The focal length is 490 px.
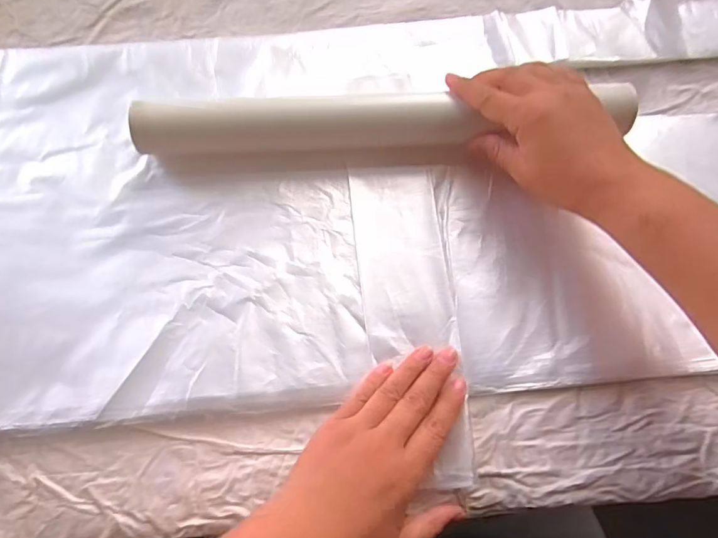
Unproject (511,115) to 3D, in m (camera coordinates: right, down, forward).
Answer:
(0.100, -0.101, 0.320)

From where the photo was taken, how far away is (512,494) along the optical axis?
31.5cm

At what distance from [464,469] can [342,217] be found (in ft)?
0.626

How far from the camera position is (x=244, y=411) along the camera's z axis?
322mm

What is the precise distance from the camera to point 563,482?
0.316 m

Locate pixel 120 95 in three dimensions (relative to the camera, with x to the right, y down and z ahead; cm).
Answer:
(-19.2, -14.0, 39.6)

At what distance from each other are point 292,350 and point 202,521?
122 mm

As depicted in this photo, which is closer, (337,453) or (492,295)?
(337,453)

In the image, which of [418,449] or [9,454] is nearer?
[418,449]

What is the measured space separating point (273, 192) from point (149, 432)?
18.6cm

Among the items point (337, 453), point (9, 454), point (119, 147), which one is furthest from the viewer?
point (119, 147)

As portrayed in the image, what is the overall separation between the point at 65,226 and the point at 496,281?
0.315m

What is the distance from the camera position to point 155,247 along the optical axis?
352mm

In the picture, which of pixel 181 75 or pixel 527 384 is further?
pixel 181 75

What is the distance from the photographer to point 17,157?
0.373 m

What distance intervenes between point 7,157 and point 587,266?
0.439m

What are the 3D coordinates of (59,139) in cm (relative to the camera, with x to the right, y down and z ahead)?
(-23.3, -10.1, 38.3)

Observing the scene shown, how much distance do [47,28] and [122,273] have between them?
0.245m

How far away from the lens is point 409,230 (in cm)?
35.8

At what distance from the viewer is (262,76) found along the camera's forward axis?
388mm

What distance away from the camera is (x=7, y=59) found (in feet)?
1.330

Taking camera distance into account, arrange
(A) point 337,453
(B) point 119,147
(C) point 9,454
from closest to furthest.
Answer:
(A) point 337,453 → (C) point 9,454 → (B) point 119,147

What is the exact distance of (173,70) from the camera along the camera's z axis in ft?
1.295
